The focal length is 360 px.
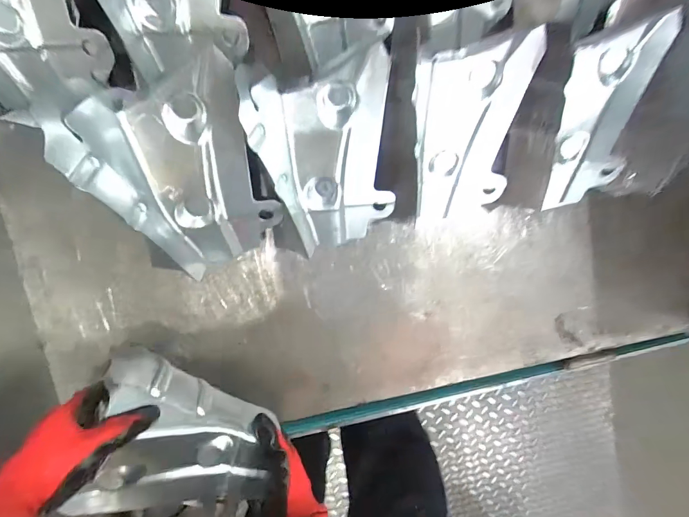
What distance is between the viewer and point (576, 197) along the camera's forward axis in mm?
457

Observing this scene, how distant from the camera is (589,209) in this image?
49.1cm

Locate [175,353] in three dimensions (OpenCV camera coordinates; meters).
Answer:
(-0.220, 0.125, 0.465)

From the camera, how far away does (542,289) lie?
0.507 metres

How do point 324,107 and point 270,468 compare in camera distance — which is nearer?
point 324,107

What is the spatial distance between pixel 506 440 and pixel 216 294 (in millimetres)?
840

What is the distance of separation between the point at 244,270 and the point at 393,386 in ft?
0.881

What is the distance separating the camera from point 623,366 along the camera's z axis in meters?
0.969

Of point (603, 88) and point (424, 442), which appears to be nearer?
point (603, 88)

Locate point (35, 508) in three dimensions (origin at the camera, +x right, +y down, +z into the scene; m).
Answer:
(-0.223, 0.180, 0.257)

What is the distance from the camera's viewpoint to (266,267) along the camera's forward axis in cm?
46.6

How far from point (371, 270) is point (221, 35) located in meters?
0.325

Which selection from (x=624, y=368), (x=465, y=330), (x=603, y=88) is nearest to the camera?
(x=603, y=88)

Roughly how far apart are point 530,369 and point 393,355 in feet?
0.714

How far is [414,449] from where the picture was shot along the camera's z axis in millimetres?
582

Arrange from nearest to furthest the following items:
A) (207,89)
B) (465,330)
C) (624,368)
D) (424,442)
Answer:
(207,89)
(465,330)
(424,442)
(624,368)

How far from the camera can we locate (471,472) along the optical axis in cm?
92.0

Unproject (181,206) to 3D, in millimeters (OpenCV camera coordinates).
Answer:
(-156, -50, 342)

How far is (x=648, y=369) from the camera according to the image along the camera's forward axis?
0.876 m

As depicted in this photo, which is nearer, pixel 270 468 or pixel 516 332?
pixel 270 468

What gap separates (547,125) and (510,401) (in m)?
0.750

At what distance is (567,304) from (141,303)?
583 mm

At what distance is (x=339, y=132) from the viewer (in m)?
0.352
